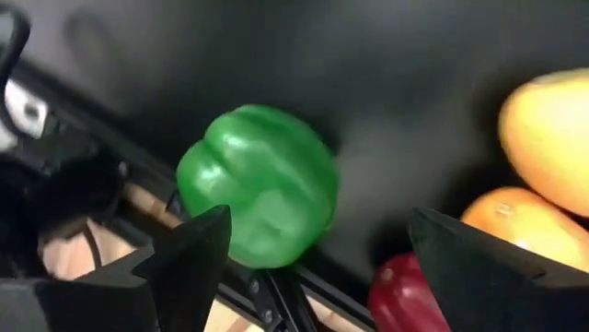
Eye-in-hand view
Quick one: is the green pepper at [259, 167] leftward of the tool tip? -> yes
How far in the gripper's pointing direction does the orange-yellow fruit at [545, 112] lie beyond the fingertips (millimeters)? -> about 35 mm
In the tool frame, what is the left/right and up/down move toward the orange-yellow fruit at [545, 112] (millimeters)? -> right 99 mm; up 34 mm
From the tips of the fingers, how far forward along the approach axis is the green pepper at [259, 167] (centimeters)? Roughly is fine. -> about 3 cm
